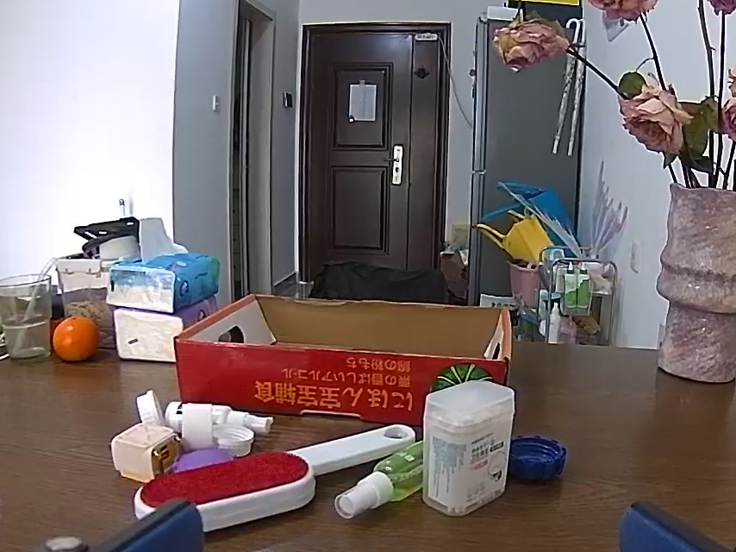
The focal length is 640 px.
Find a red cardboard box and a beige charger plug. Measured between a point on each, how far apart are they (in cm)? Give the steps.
Red cardboard box: pixel (344, 392), depth ≈ 59.9 cm
Beige charger plug: pixel (146, 453), depth ≈ 46.1 cm
Gap in the image plane ≈ 14.6 cm
Depth gap = 59.9 − 46.1 = 13.8 cm
Distance = √(gap in the image plane² + depth gap²) = √(14.6² + 13.8²) = 20.1 cm
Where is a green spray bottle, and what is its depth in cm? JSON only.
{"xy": [383, 483], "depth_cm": 44.7}
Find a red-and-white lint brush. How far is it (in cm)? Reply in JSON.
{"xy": [232, 487], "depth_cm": 41.9}
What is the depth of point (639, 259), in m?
2.006
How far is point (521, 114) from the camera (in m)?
3.105
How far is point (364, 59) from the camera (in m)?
4.644
